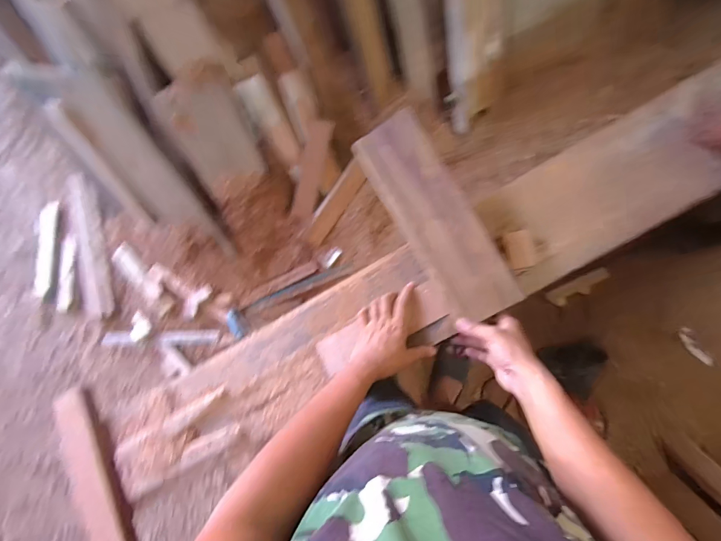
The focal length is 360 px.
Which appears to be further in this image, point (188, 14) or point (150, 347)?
point (150, 347)

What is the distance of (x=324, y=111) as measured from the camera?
1096 mm

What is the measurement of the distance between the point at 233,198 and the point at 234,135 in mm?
198

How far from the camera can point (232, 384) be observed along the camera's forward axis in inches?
28.56

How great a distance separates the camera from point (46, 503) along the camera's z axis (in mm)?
1415

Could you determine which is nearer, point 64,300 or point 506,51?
point 506,51

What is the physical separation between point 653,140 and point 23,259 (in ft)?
7.187

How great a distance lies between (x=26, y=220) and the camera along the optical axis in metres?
1.613

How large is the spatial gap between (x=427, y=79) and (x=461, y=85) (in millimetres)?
100

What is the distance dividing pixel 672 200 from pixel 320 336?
0.697 m

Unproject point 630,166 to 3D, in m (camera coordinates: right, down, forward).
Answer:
(0.525, -0.201, 0.693)

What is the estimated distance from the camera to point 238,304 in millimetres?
1332

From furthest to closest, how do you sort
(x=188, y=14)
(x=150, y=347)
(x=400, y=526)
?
(x=150, y=347)
(x=188, y=14)
(x=400, y=526)

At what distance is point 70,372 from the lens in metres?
1.490

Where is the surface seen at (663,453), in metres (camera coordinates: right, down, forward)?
(0.935, 0.566, 1.101)

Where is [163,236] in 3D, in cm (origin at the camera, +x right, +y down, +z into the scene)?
(-69.7, -11.9, 126.4)

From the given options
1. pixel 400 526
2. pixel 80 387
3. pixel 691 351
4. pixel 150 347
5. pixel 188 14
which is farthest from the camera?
pixel 150 347

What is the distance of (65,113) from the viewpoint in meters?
0.996

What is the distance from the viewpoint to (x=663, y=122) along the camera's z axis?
65.6cm

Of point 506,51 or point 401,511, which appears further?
point 506,51

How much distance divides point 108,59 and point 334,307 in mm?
867

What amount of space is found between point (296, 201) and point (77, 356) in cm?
116.0

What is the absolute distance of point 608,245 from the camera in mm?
658
